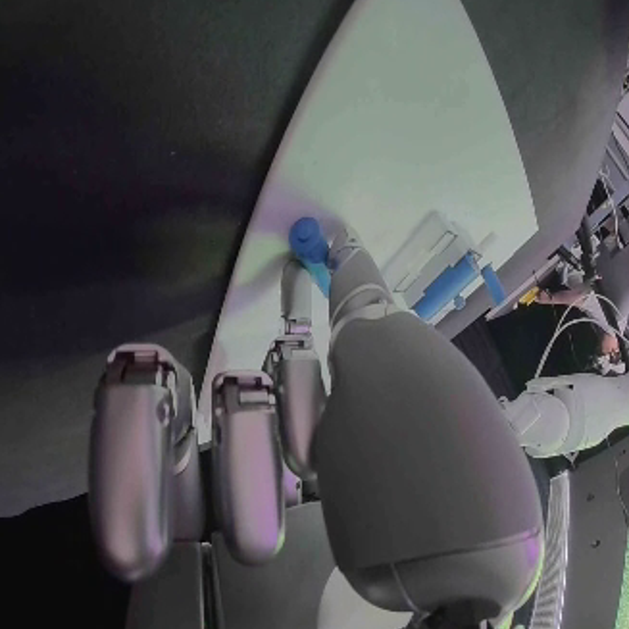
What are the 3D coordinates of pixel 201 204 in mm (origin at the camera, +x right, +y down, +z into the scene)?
(-41, -32, 88)

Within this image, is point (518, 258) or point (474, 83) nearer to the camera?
point (474, 83)

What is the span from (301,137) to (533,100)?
0.463 ft

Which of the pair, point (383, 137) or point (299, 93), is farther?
point (383, 137)

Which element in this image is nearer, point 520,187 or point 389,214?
point 389,214

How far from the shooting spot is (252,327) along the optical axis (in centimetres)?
16.0

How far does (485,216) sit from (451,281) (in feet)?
0.191

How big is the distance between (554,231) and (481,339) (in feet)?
7.089

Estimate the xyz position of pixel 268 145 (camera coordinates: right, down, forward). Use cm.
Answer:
(-1.6, -4.6, 8.2)

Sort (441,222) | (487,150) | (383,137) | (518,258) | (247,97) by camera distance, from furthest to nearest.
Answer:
(518,258), (441,222), (487,150), (383,137), (247,97)

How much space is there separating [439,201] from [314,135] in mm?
97

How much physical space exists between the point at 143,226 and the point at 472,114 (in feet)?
0.470

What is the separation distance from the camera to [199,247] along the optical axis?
0.332ft

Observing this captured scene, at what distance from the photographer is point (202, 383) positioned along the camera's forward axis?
191mm

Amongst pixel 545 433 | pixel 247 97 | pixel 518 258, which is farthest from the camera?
pixel 518 258

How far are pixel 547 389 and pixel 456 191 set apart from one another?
1.237ft

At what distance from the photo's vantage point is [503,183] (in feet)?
0.500

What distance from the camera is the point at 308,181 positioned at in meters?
0.097

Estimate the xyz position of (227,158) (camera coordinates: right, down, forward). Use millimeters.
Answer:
(-29, -42, 80)

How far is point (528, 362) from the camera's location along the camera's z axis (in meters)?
2.005

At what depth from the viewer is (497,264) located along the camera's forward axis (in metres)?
0.304

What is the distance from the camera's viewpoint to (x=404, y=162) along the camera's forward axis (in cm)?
10.8

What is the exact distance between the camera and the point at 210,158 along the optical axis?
0.077m
